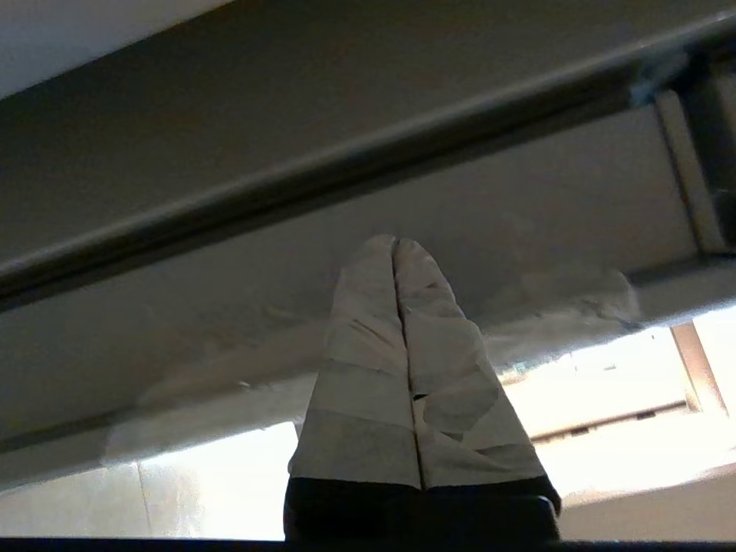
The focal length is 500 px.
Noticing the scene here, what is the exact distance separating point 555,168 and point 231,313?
4.11 inches

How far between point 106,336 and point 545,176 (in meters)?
0.146

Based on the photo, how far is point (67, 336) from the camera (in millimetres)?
164

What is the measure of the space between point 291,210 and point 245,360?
0.052m

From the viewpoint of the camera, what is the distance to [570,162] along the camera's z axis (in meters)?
0.138

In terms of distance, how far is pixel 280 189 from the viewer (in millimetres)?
139

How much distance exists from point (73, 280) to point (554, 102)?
6.11 inches

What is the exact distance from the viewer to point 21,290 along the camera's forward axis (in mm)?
161

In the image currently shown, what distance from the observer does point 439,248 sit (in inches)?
5.59

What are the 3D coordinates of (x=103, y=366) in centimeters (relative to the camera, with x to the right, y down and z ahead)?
(-9.1, 3.1, 16.5)

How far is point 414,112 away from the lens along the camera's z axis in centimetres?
13.1

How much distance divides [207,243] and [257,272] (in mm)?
18

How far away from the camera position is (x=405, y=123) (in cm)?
13.0

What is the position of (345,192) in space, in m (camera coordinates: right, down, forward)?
(-0.007, -0.024, 0.143)

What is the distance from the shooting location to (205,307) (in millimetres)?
155

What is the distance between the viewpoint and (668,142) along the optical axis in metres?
0.137

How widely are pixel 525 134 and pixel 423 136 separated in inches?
1.15

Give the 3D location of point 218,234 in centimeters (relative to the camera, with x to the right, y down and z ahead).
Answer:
(-4.6, -1.2, 14.9)
